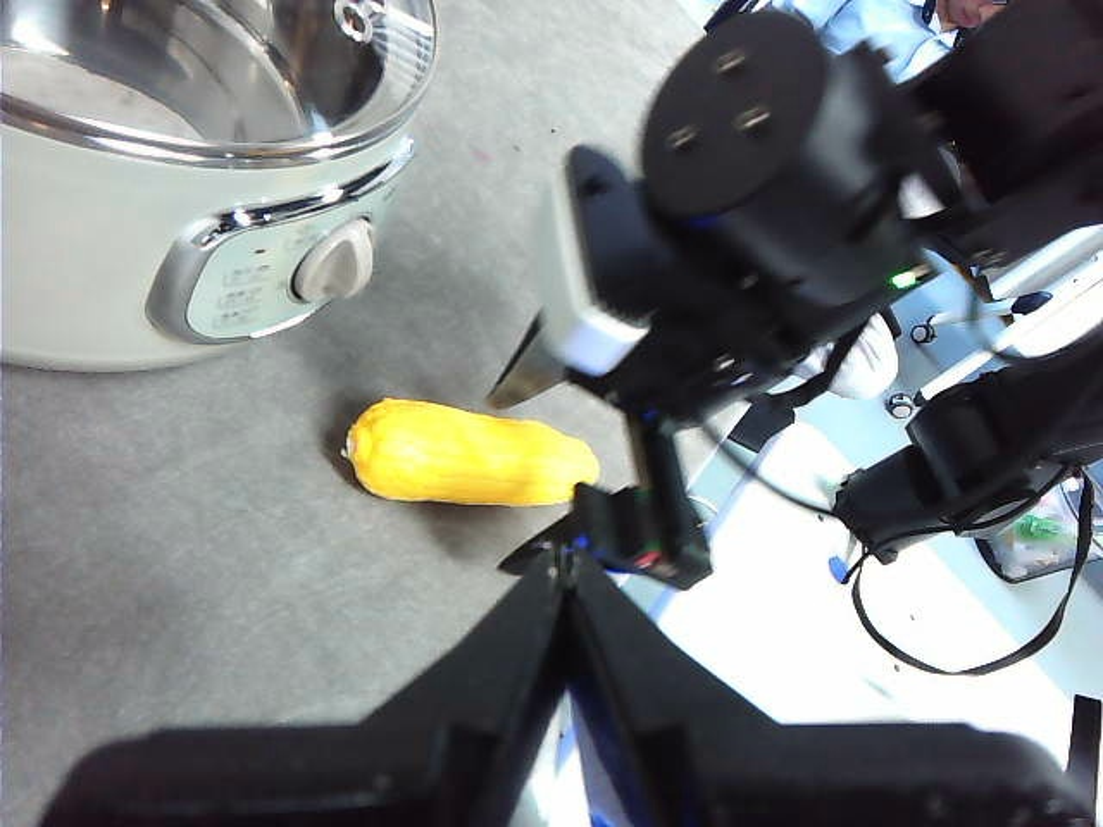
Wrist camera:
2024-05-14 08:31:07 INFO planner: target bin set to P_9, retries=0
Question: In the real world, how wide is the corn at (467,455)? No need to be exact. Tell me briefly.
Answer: Maybe 42 millimetres.

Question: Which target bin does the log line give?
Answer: P_9

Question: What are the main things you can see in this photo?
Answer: A cooker, a yellow vegetable-like object, robot arms and a table

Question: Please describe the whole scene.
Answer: A pale electric cooker with a clear lid stands on a grey tabletop, with a long yellow object lying near it. Black robot arms and grippers reach in over the table. Part of a person and some equipment on wheels can be seen in the background.

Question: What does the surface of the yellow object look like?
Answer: It has faint ridges running along its length.

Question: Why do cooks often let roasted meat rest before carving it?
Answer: Resting helps the meat keep more of its juices when it is cut.

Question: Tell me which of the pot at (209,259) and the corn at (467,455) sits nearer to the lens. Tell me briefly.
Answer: Looks like the pot.

